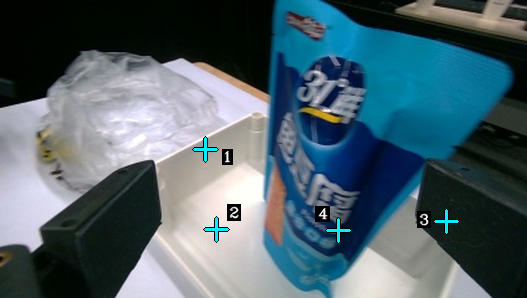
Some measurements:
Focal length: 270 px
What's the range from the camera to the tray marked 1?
35.4 centimetres
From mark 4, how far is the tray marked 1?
20.5 centimetres
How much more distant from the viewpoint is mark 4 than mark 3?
13.3 centimetres
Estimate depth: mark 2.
33.5 centimetres
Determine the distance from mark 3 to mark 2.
29.0 centimetres
